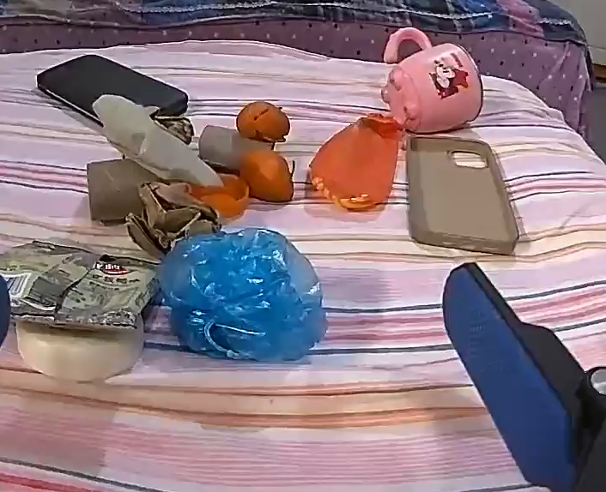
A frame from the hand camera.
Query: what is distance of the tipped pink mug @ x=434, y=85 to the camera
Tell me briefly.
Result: Depth: 435mm.
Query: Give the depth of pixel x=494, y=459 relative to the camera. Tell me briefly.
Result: Somewhere near 212mm.
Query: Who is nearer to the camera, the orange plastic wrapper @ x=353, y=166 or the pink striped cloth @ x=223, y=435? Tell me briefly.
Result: That would be the pink striped cloth.
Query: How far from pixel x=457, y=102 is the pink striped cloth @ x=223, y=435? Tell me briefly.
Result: 349mm
